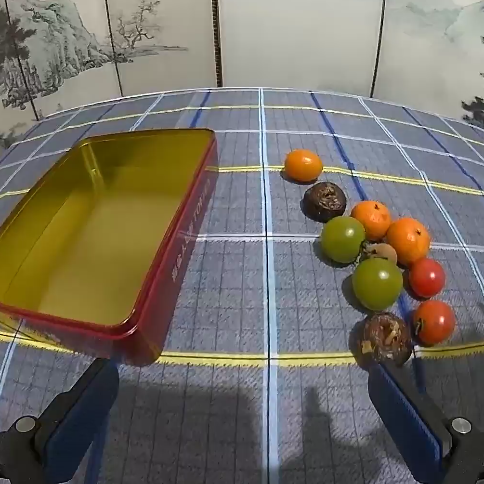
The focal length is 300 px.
**Question:** In a horizontally flipped, selfie-style version of this photo, is the large green tomato at pixel 341,238 on the left or right?
**Answer:** Left.

**Question:** In normalised coordinates running from -1 at the right edge to +1 at the left edge, is the large green tomato at pixel 341,238's horizontal coordinate positive or negative?
**Answer:** Negative.

